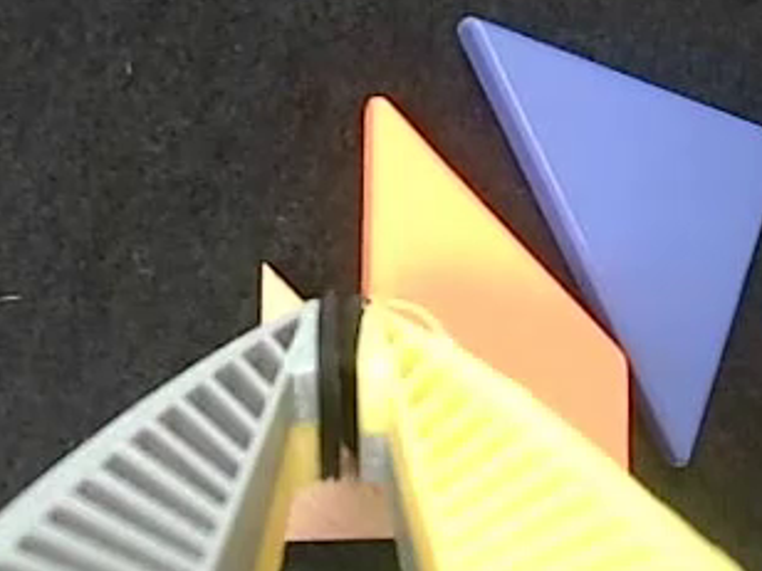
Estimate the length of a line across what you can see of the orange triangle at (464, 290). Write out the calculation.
Physical size ~ 5.1 cm
Edge pixels: (362, 181), (629, 466)
Size in the image = sqrt((629 - 362)**2 + (466 - 181)**2) = 391 px
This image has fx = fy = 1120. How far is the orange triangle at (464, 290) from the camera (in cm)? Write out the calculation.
Distance from the camera = focal length * physical size / size in the image = 1120 * 5.1 / 391 = 14.6 cm
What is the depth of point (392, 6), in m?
0.16
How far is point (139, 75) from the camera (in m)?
0.15
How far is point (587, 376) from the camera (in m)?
0.15
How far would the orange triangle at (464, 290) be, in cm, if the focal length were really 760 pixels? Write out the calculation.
Distance from the camera = focal length * physical size / size in the image = 760 * 5.1 / 391 = 9.9 cm
